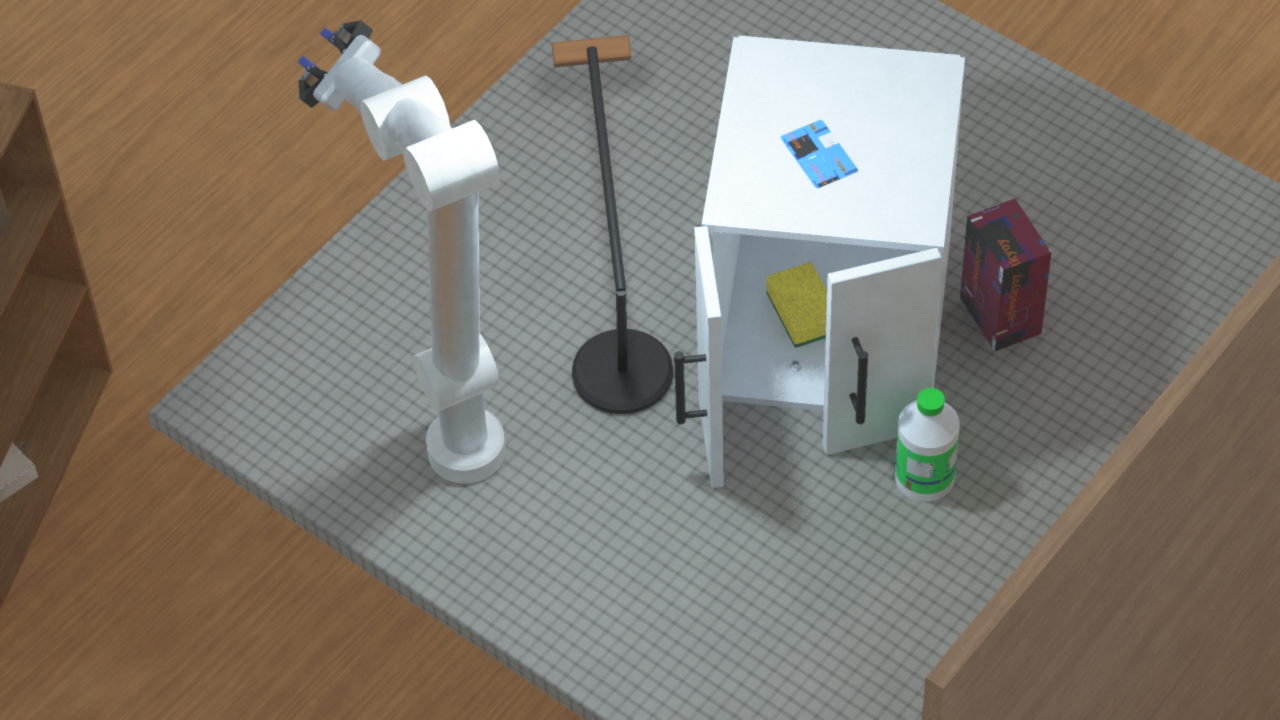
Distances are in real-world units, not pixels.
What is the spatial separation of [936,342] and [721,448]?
0.893 feet

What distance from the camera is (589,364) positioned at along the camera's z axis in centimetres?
371.5

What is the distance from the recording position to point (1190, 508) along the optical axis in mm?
3293

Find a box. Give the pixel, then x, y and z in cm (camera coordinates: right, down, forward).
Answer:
[1005,274], at (42.0, -9.8, 361.1)

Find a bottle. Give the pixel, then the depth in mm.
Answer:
(927, 447), 3521 mm

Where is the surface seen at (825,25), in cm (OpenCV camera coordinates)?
(23.9, -43.0, 404.6)

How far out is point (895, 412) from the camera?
3615mm

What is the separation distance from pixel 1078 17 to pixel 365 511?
1.992 metres

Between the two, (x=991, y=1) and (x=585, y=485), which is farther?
(x=991, y=1)

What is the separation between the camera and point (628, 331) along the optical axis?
374.2 centimetres

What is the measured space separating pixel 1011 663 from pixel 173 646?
1806 mm

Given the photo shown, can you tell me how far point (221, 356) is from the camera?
3.760 m

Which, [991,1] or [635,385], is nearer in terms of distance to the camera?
[635,385]

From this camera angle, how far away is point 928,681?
2.866 m

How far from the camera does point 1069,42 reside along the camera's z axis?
5125 millimetres

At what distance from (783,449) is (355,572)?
1.093 meters

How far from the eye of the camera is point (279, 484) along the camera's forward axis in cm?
364.8

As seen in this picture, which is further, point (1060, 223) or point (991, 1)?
point (991, 1)

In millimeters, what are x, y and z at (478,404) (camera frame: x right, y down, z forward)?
(-183, 50, 3562)
